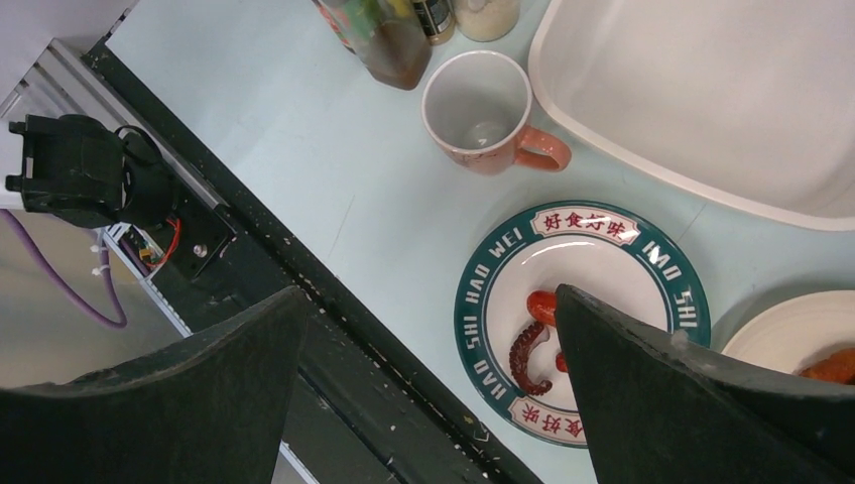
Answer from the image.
The white basin at pixel (702, 86) sits, compared with the pink-handled mug at pixel (479, 98), to the right in the photo.
Along the image's vertical axis, the green-rimmed plate at pixel (577, 242) is displaced from the white basin at pixel (702, 86) in this direction: down.
In image terms, to be aligned with the gripper, the green-rimmed plate at pixel (577, 242) must travel to the left.
For the pink-handled mug at pixel (479, 98) versus the green-rimmed plate at pixel (577, 242) in the camera frame, the vertical direction is up.
